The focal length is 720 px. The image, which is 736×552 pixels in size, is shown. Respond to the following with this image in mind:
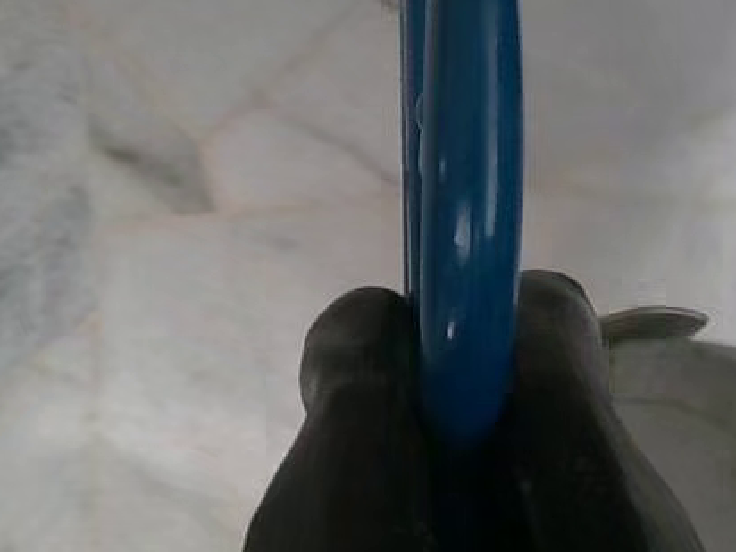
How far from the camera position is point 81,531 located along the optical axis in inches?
25.03

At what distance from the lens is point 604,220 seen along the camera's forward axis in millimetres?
601

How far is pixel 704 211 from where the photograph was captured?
605 mm

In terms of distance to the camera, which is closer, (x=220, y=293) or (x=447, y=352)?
(x=447, y=352)

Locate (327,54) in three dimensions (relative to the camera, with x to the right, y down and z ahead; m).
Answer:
(-0.032, -0.179, 0.594)

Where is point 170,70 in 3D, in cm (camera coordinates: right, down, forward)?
(-16.1, -16.8, 60.3)

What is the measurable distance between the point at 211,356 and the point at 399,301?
566mm

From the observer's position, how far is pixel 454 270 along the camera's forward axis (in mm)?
64

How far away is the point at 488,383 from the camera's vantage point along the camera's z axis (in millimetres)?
65

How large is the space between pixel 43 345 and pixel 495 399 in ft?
2.078

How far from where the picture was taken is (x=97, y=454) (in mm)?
632

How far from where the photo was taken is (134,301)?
625 millimetres

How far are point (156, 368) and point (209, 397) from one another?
52mm

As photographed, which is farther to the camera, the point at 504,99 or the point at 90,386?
the point at 90,386

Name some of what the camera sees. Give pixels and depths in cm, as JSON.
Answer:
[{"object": "marble floor", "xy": [25, 327], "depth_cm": 62.6}]

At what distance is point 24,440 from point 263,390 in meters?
0.215

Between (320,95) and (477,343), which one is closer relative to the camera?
(477,343)

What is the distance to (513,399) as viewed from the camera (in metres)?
0.067
